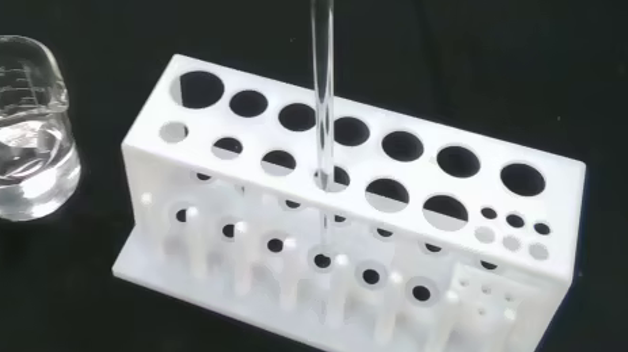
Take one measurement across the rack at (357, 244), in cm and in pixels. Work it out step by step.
Actual size ≈ 22.5 cm
Edge pixels: (128, 172), (566, 290)
Size in the image = √((566 - 128)² + (290 - 172)²) = 454 px
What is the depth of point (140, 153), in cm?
43.5
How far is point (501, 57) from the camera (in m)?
0.589
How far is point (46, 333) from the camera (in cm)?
45.6
